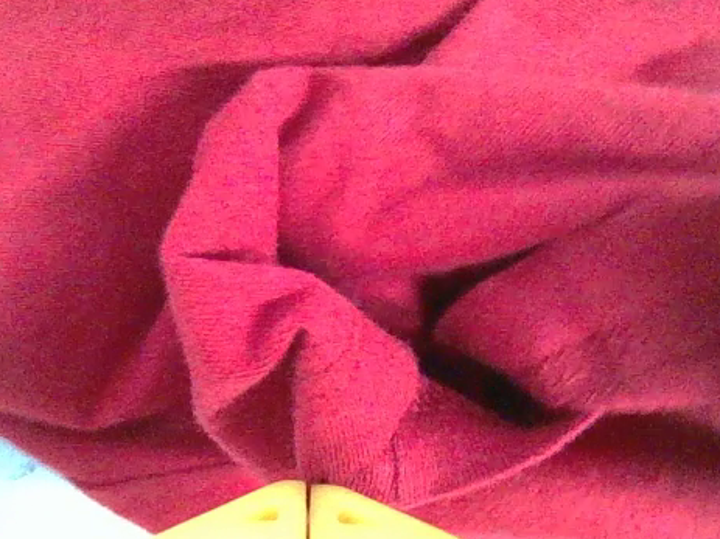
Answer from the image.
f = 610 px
1. depth of point <294, 297>
Roughly is fine.
Roughly 0.10 m.
2. Of point <593, 121> and point <254, 418>, is the latter farther from the camera?
No.
3. How far is point <434, 418> from where the picture was taken? Roughly is fine.
Roughly 0.11 m.
4. Check whether the distance from the camera to point <123, 153> is below 0.3 m.
Yes.
5. Can you estimate how far point <294, 297> is from point <434, 418>? Roughly is fine.
Roughly 0.03 m.
6. Can you tell how far point <126, 233> is from the camera? Roughly is fine.
Roughly 0.13 m.
